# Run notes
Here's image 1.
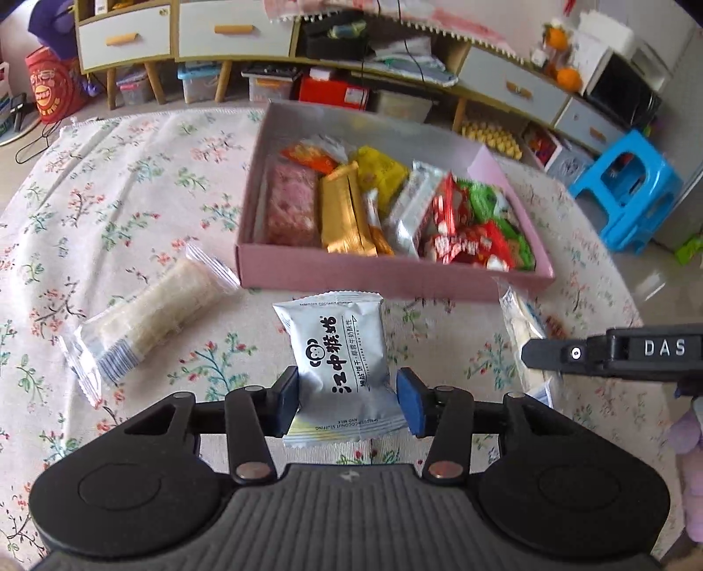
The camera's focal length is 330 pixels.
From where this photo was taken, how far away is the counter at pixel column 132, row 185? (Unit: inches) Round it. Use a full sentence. The camera sees the counter at pixel column 132, row 185 at a depth of 9 inches.
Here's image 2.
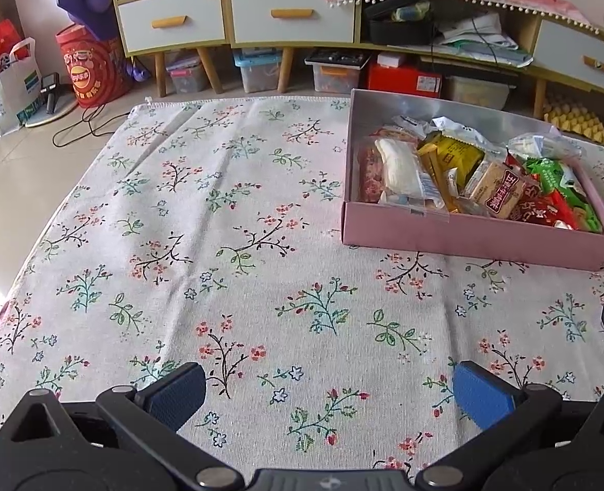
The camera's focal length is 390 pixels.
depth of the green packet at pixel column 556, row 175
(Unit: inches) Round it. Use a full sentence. The distance between the lens and the green packet at pixel column 556, row 175 is 12 inches.
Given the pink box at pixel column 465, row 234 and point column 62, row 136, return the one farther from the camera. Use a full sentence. Between the pink box at pixel column 465, row 234 and point column 62, row 136, the greater distance from the camera belongs to point column 62, row 136.
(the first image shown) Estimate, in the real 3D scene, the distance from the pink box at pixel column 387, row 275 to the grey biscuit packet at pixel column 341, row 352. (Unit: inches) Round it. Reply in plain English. Straight-line distance, the pink box at pixel column 387, row 275 to the grey biscuit packet at pixel column 341, row 352: 3 inches.
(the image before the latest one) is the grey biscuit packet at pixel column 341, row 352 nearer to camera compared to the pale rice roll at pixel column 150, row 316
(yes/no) Yes.
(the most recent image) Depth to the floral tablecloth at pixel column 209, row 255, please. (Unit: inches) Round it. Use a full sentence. Along the camera's viewing axis, the floral tablecloth at pixel column 209, row 255 is 12 inches out.
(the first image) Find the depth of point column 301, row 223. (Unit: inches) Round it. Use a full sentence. The camera sees point column 301, row 223 at a depth of 9 inches.
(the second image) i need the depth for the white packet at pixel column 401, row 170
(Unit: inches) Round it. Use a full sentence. The range from the camera to the white packet at pixel column 401, row 170 is 11 inches.
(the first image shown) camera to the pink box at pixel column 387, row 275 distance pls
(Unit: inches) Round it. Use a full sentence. The camera depth at the pink box at pixel column 387, row 275 is 8 inches.
